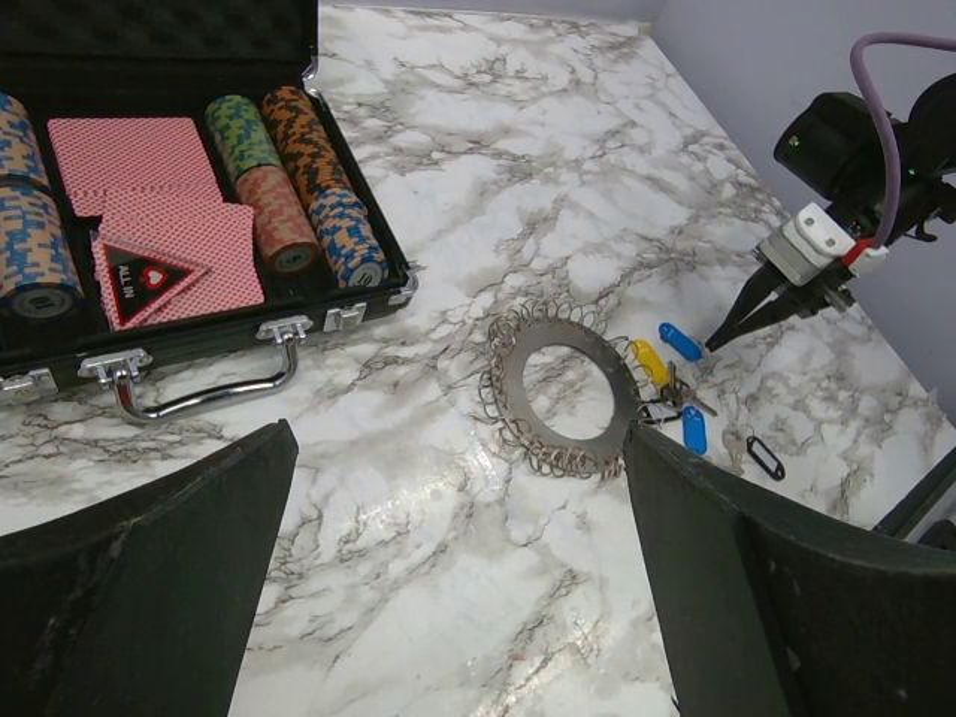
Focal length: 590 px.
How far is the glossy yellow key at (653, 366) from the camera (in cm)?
53.3
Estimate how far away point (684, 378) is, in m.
0.54
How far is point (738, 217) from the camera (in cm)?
71.6
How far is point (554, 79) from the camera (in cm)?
69.9
